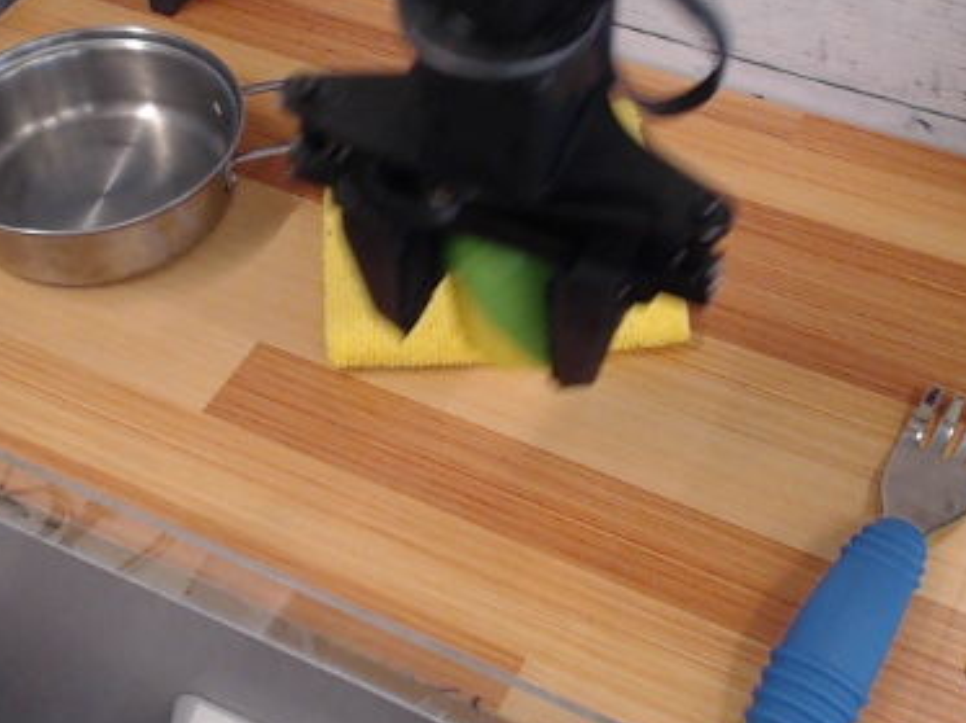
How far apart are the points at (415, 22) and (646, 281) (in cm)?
8.4
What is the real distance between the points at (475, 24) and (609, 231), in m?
0.06
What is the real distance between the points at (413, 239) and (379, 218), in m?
0.02
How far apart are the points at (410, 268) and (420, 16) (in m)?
0.09
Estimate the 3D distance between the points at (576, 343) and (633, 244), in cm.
3.3
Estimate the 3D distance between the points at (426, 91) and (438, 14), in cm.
2.2
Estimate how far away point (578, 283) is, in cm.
34.1
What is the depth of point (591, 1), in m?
0.29
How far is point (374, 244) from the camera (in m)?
0.36
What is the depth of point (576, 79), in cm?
32.6
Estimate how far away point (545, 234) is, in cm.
34.9
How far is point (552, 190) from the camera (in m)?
0.33
